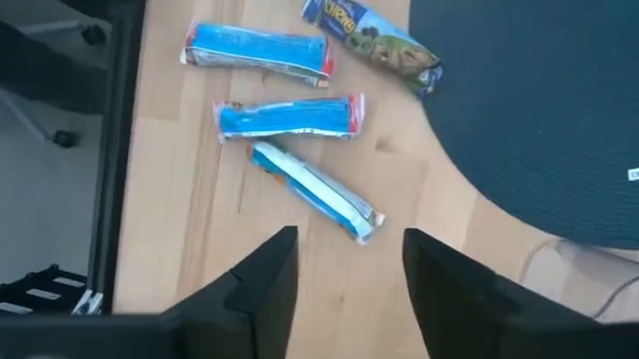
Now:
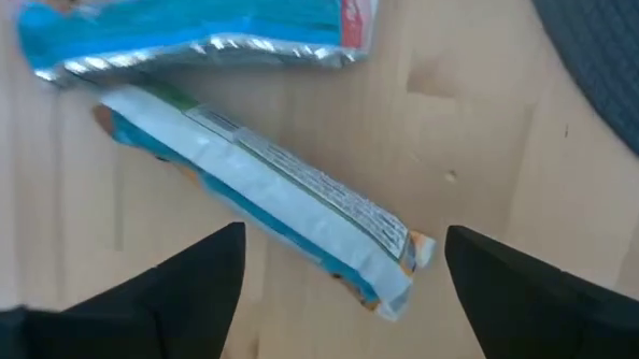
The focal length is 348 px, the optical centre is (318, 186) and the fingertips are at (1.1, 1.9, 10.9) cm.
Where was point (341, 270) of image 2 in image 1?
[343, 222]
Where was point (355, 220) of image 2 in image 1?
[351, 202]
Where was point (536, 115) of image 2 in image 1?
[429, 164]
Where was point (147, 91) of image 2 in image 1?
[269, 144]
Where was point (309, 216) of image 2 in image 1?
[332, 198]
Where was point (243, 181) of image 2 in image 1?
[306, 182]
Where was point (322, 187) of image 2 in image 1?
[338, 188]
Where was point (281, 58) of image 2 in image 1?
[324, 135]
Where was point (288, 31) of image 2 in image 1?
[328, 127]
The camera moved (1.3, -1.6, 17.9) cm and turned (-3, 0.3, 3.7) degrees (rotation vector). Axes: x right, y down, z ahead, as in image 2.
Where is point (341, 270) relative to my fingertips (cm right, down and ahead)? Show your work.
Match in image 1: (343, 222)
Lens distortion: small
Without the rotation = (343, 222) rotated by (3, -0.3, -3.7) degrees = (343, 202)
Parallax in y = 202 - 270 = -68 px
Pixels from centre = 202 - 186 = 16 px
Depth = (focal length * move down - pixels from centre * move ahead) / parallax = (348 * (-1.6) - 16 * 17.9) / (-68) = (-556.8 - 286.4) / (-68) = -843.2 / (-68) = 12.4 cm
Right of the camera = (x - centre x) * depth / focal length = (341 - 318) * 12.4 / 348 = 0.8 cm
Down from the camera = (y - centre y) * depth / focal length = (270 - 186) * 12.4 / 348 = 3.0 cm
From the fingertips = (right, down, depth) - fingertips = (0.8, 3.0, 12.4) - (1.1, 1.9, 10.9) = (-0.3, 1.1, 1.5) cm
Between the fingers? maybe
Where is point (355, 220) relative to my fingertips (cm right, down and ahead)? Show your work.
Match in image 1: (351, 202)
Lens distortion: small
Without the rotation = (351, 202) rotated by (3, -0.3, -3.7) degrees = (350, 182)
Parallax in y = 182 - 220 = -38 px
Pixels from centre = 182 - 186 = -4 px
Depth = (focal length * move down - pixels from centre * move ahead) / parallax = (348 * (-1.6) - (-4) * 17.9) / (-38) = (-556.8 - (-71.6)) / (-38) = -485.2 / (-38) = 12.8 cm
Right of the camera = (x - centre x) * depth / focal length = (355 - 318) * 12.8 / 348 = 1.4 cm
Down from the camera = (y - centre y) * depth / focal length = (220 - 186) * 12.8 / 348 = 1.3 cm
From the fingertips = (right, down, depth) - fingertips = (1.4, 1.3, 12.8) - (1.1, 1.9, 10.9) = (0.3, -0.6, 1.9) cm
Between the fingers? no
